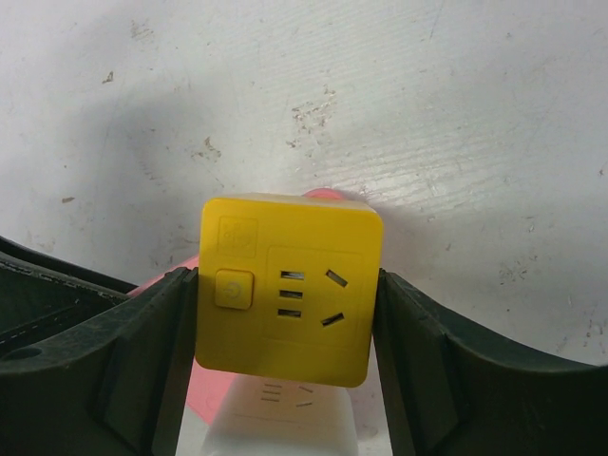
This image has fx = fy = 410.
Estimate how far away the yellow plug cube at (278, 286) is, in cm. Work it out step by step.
Real span ≈ 5.7 cm
Edges: (198, 278), (374, 296)
Span in pixels = √((374 - 198)² + (296 - 278)²) = 177 px
Distance from the camera = focal length × real span / span in pixels = 410 × 5.7 / 177 = 13.2 cm
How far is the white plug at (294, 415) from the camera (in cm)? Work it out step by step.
Real span ≈ 5.5 cm
Edges: (217, 415), (352, 415)
Span in pixels = 352 - 217 = 135 px
Distance from the camera = focal length × real span / span in pixels = 410 × 5.5 / 135 = 16.7 cm
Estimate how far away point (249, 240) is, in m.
0.133
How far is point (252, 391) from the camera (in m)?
0.175
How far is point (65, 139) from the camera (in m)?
0.299
